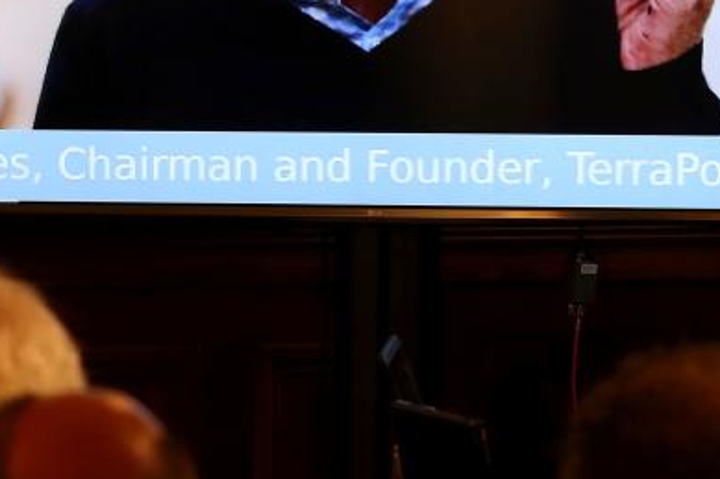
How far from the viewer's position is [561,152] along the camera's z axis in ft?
30.0

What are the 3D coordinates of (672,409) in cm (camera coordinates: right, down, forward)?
(24, 13, 340)

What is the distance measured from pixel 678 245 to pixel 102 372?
1380mm

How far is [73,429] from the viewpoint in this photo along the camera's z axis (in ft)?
10.3

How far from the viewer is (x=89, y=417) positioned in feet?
10.4

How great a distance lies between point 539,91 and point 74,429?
20.0 ft

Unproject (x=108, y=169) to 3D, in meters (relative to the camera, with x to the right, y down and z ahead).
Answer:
(-0.51, -0.14, 9.18)

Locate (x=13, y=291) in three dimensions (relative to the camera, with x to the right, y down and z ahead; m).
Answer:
(-0.32, 0.05, 4.22)

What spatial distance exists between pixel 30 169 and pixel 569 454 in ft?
18.7

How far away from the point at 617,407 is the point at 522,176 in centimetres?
567

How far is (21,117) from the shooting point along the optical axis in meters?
9.22

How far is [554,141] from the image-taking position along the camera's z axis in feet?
30.0

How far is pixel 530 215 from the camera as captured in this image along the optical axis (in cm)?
903

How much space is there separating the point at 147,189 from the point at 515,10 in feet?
2.75

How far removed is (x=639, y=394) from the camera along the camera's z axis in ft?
11.3

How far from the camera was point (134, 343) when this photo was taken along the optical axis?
10156 mm

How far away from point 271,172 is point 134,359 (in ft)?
3.63

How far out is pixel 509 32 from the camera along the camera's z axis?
9.21 metres
